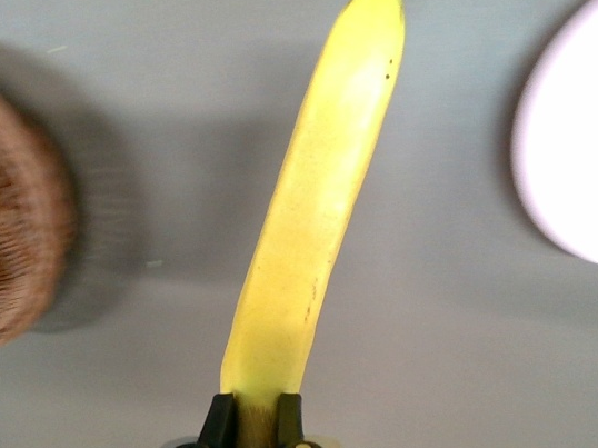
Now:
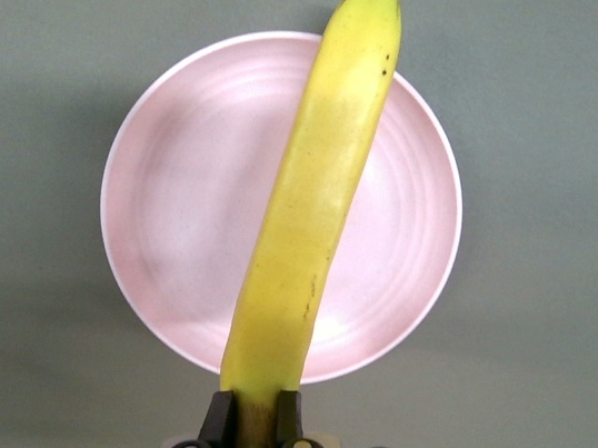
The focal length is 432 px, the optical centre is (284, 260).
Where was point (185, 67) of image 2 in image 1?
out of view
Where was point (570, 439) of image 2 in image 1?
out of view
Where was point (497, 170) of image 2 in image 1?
out of view
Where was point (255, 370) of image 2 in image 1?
moved
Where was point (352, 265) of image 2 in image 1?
out of view
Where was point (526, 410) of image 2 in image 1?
out of view
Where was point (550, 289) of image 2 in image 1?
out of view
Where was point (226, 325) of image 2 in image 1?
out of view
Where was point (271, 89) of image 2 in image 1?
out of view
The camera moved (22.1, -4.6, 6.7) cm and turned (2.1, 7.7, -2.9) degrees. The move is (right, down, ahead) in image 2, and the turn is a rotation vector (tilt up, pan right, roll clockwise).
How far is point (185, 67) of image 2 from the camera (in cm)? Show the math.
Same point in image 1: out of view, so can't triangulate
Estimated depth ≈ 20.7 cm
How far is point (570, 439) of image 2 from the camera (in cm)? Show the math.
Same point in image 1: out of view, so can't triangulate
Estimated depth ≈ 30.9 cm
